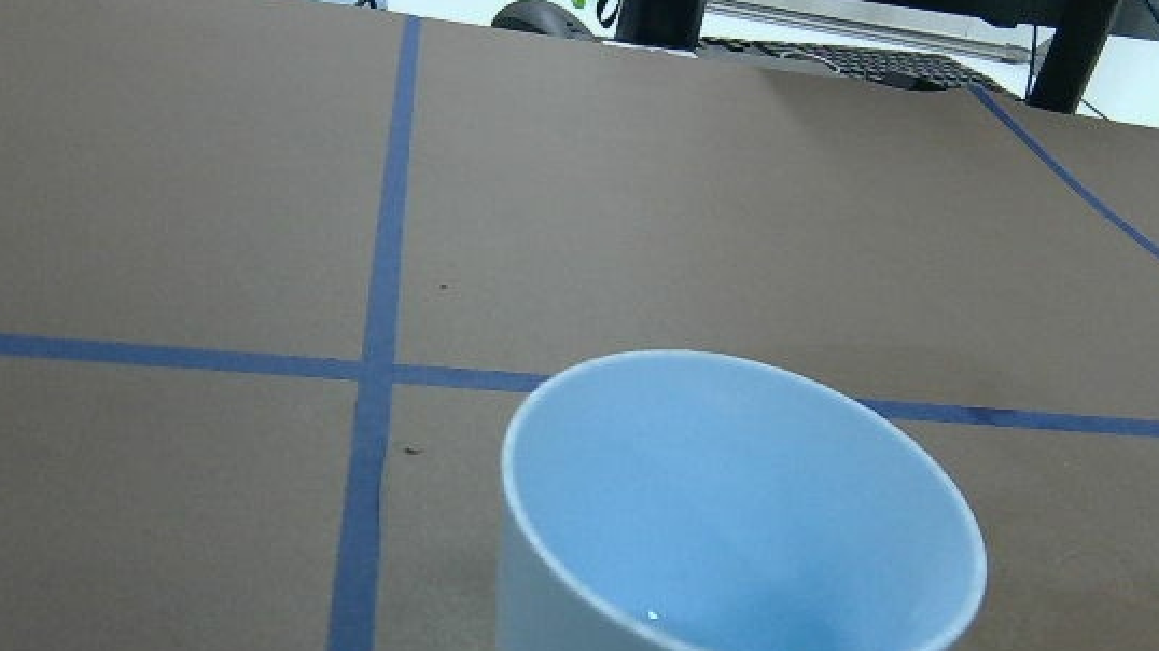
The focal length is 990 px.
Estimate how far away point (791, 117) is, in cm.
60.5
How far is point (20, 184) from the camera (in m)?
0.366
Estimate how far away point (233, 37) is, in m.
0.536
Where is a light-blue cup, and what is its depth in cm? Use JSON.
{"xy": [739, 565], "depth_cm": 20.6}
